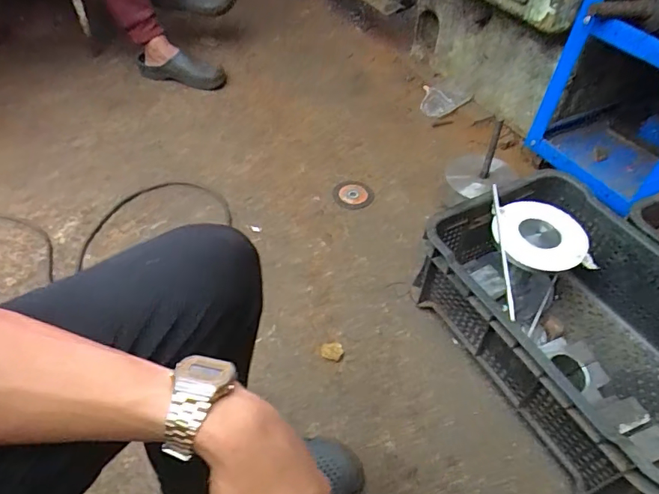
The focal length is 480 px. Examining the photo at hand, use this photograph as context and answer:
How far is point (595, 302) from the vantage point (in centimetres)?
95.4

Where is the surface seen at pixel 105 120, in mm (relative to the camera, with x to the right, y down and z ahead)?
(-640, -361, 1369)

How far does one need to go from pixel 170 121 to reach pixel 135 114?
11.4 cm

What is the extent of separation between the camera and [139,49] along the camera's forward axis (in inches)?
53.21

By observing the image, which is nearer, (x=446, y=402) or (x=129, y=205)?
(x=446, y=402)

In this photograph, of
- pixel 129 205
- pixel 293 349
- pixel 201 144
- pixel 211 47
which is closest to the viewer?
pixel 293 349

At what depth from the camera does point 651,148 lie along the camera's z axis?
1185mm

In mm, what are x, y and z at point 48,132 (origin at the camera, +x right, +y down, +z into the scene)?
(-764, -310, 1300)

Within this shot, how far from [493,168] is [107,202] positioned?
88.8 centimetres

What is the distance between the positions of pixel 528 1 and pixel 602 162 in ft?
1.428

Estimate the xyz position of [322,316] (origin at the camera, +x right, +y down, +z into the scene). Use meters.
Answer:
(-0.014, 0.136, 0.931)

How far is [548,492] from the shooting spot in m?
0.730

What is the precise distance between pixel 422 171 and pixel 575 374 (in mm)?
603

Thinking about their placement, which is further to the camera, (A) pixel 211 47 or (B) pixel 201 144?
(A) pixel 211 47

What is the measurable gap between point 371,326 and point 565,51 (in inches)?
30.84

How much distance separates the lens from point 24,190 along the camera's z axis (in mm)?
1148

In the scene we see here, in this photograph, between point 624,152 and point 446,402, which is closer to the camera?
point 446,402

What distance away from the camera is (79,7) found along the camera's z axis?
139.6 centimetres

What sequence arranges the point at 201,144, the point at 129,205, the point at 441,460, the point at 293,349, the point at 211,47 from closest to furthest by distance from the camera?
the point at 441,460 < the point at 293,349 < the point at 129,205 < the point at 201,144 < the point at 211,47

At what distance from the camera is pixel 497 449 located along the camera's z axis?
0.764 metres

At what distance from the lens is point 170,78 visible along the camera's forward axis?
139.2 centimetres

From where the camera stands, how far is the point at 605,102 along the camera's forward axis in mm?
1356

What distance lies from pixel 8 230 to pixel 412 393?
0.899m
